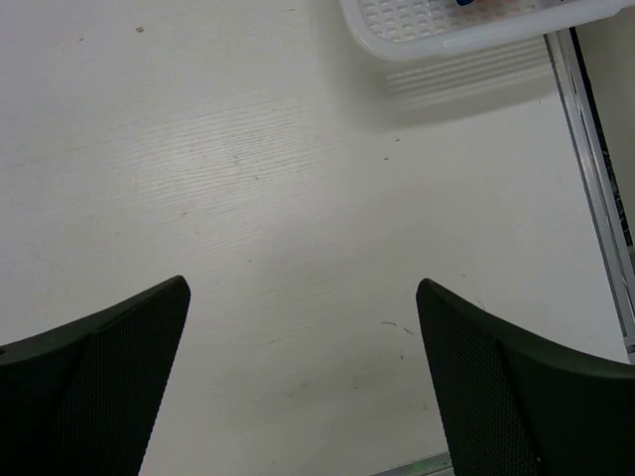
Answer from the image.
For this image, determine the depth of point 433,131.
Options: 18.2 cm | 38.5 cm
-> 38.5 cm
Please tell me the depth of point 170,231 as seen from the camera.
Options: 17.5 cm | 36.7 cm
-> 36.7 cm
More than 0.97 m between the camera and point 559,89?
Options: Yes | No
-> No
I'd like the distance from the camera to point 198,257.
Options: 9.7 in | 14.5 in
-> 14.5 in
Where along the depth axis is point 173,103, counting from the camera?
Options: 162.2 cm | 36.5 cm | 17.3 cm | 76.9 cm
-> 36.5 cm
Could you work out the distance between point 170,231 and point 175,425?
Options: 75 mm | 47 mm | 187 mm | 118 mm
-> 187 mm
